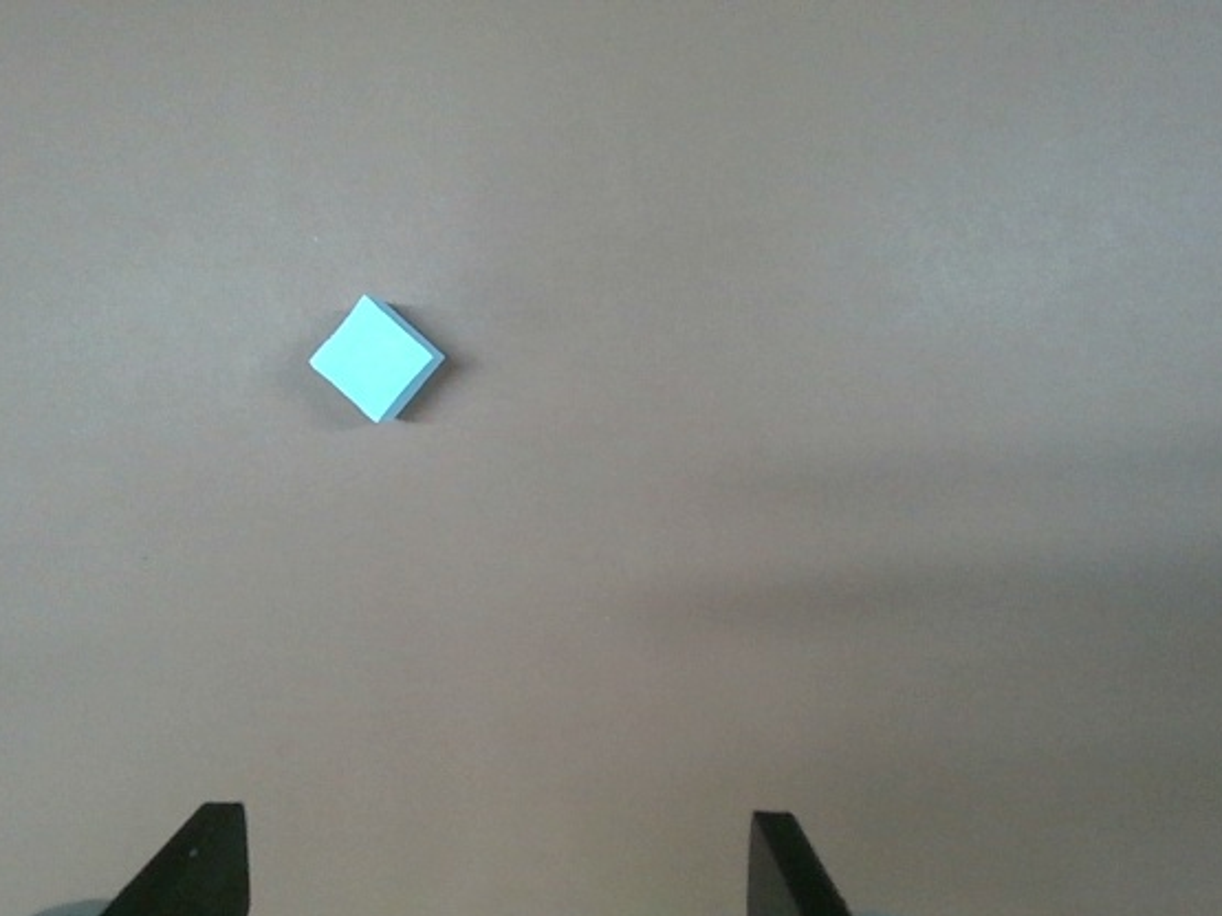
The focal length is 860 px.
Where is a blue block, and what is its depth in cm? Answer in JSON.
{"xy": [377, 357], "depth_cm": 56.3}
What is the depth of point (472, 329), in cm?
62.1
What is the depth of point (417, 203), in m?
0.606
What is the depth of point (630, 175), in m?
0.600
